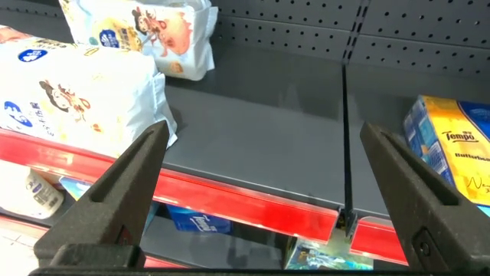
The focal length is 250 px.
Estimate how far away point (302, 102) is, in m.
0.372
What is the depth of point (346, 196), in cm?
28.9
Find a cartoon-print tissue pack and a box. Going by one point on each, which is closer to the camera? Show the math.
Cartoon-print tissue pack: at (162, 27), depth ≈ 34.1 cm
Box: at (446, 123), depth ≈ 28.0 cm
Compare the depths: 28.0 < 34.1
Closer to the camera: box
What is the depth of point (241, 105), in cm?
36.4
